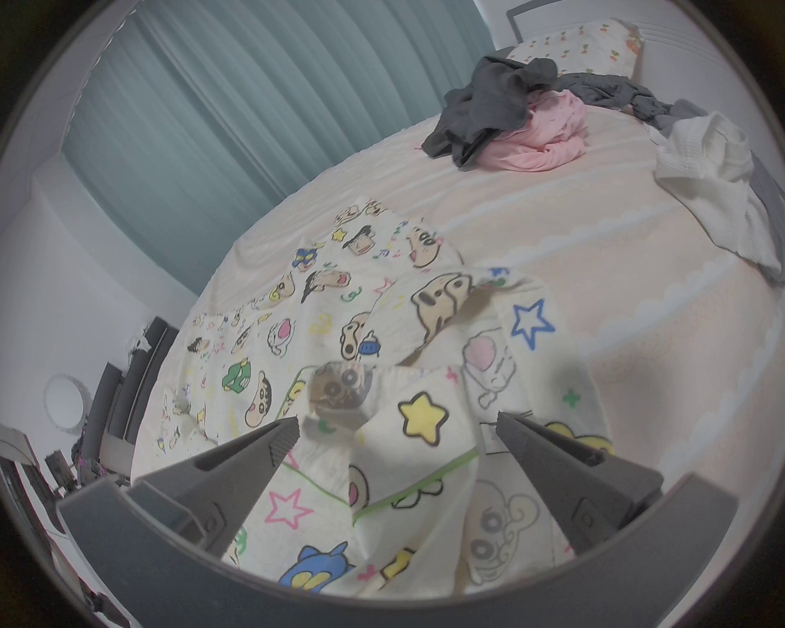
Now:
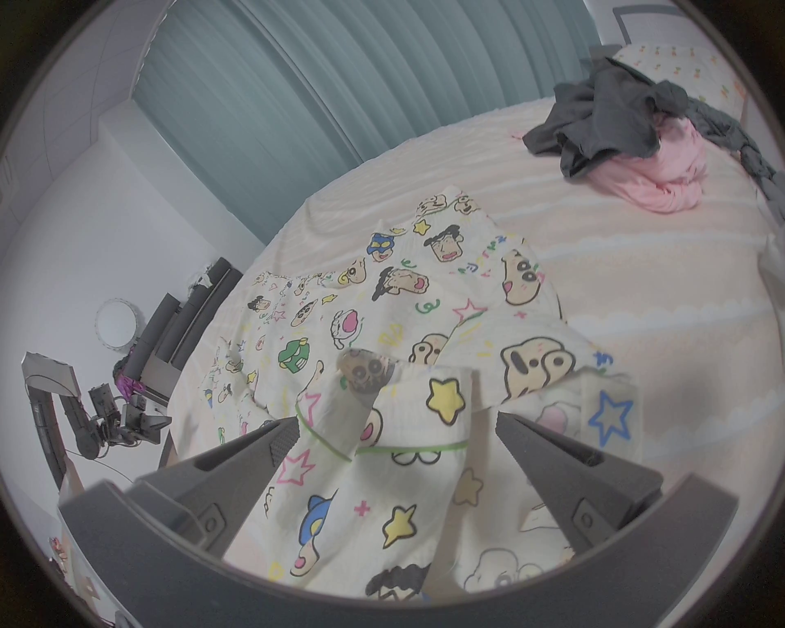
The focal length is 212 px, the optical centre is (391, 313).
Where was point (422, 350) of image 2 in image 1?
[350, 328]
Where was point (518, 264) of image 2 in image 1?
[419, 236]
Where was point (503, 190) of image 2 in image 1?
[407, 191]
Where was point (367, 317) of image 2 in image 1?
[298, 318]
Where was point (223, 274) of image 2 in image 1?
[160, 335]
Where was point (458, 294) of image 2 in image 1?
[375, 277]
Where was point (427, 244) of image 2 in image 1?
[345, 247]
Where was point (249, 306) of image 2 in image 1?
[189, 349]
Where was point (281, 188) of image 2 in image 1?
[208, 234]
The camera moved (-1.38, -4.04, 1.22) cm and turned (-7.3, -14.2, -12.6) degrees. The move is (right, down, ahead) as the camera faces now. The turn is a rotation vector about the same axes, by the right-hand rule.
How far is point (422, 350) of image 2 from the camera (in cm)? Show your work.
In image 1: (350, 328)
Lens distortion: small
Corrected for the turn = (350, 328) rotated by (7.3, 14.2, 12.6) degrees = (403, 298)
Shift in y = 298 − 350 = -52 px
Pixels from centre = 298 − 313 = -15 px
Depth = (focal length × move down − pixels from centre × move ahead) / shift = (212 × (-4.04) − (-15) × 1.22) / (-52) = (-856.48 − (-18.3)) / (-52) = -838.18 / (-52) = 16.1 cm
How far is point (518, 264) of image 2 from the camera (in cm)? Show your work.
In image 1: (419, 236)
Lens distortion: too large to triangulate
Depth by eye ≈ 14.9 cm
